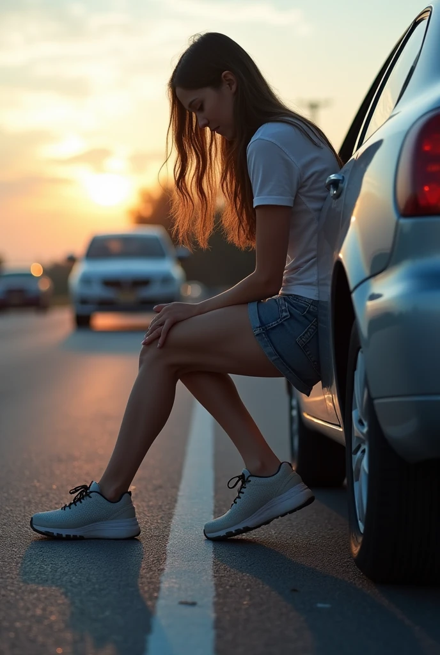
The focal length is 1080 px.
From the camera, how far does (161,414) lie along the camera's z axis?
12.8 ft

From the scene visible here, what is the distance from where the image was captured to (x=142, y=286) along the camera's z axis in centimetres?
1942

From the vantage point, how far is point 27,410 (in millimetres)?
8469

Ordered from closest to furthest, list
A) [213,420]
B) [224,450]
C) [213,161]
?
[213,161] < [224,450] < [213,420]

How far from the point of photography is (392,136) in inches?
115

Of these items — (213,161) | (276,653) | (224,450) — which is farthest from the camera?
(224,450)

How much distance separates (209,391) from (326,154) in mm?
951

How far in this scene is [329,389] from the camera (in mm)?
3709

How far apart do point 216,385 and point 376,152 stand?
124cm

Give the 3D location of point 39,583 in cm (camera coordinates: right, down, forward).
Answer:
(-54, 77, 326)

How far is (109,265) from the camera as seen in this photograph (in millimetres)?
19812

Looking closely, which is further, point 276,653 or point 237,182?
point 237,182

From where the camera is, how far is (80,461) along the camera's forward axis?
5949 mm

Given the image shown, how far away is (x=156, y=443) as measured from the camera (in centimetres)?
673

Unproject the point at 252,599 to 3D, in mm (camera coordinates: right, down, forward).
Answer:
(92, 769, 3072)

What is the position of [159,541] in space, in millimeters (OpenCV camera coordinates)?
(-217, 769, 3896)

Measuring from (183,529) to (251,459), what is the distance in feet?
1.33

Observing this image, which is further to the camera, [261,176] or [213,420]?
[213,420]

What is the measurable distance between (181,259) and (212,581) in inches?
701

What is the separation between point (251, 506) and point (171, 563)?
46 centimetres

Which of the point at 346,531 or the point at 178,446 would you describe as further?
the point at 178,446

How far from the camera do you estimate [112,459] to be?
3920 mm

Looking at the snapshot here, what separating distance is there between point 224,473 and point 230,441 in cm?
113
